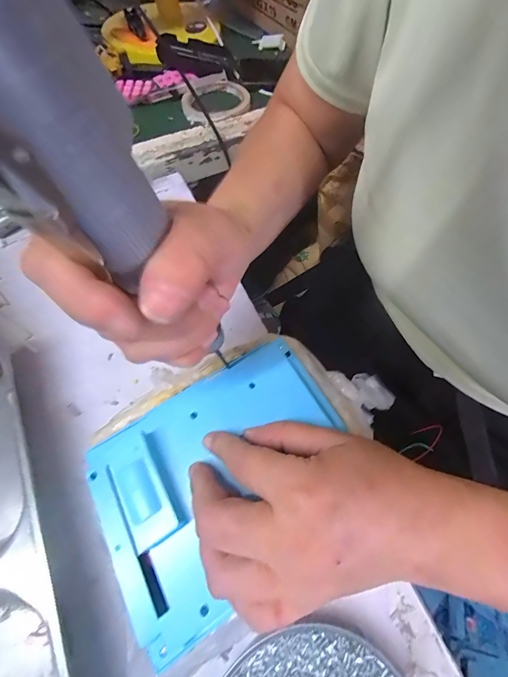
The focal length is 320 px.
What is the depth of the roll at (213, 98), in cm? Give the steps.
Edges: (180, 101), (251, 101)
Real size ≈ 10.3 cm
Size in pixels = 251 - 180 = 71 px
Depth = focal length × real size / size in pixels = 320 × 10.3 / 71 = 46.4 cm
